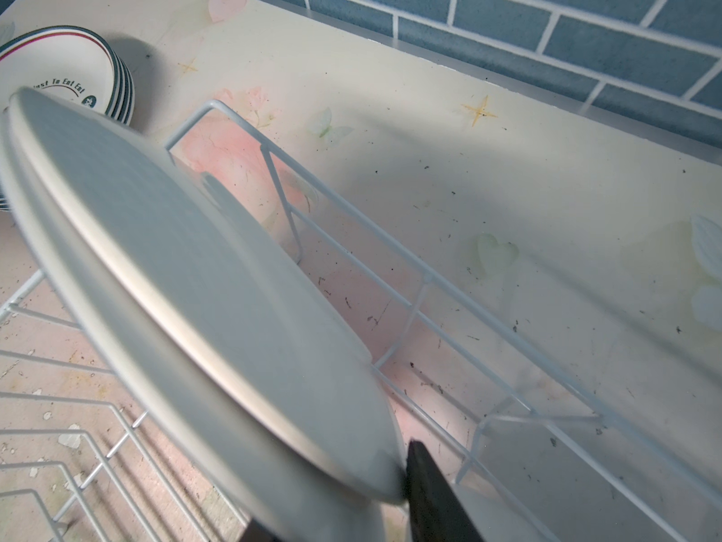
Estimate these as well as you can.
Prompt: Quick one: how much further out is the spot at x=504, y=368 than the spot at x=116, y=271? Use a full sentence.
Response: The extra depth of the spot at x=504, y=368 over the spot at x=116, y=271 is 0.178 meters.

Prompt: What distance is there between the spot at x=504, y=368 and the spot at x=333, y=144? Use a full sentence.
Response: The direct distance between the spot at x=504, y=368 and the spot at x=333, y=144 works out to 0.245 meters.

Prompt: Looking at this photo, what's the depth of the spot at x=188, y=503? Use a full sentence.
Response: The spot at x=188, y=503 lies at roughly 0.224 meters from the camera.

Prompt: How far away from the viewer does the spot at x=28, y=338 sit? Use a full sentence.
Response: The estimated depth of the spot at x=28, y=338 from the camera is 0.278 meters.

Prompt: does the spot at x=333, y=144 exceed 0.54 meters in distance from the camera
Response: No.

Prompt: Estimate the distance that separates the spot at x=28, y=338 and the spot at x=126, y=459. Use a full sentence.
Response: The spot at x=126, y=459 lies at a distance from the spot at x=28, y=338 of about 0.156 meters.

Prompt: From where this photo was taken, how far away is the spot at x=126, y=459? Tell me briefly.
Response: The spot at x=126, y=459 sits 0.238 meters from the camera.

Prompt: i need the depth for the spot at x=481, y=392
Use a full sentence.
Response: Looking through the camera, the spot at x=481, y=392 is about 0.229 meters away.

